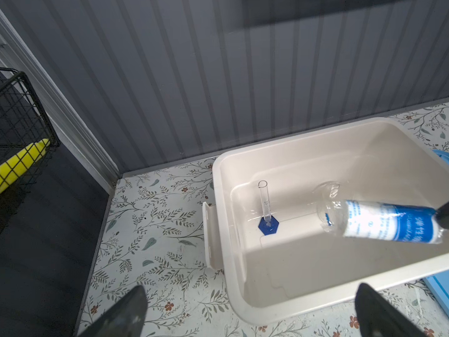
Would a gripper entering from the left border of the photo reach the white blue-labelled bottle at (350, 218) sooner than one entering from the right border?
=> no
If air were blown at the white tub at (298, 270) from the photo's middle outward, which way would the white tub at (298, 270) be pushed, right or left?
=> right
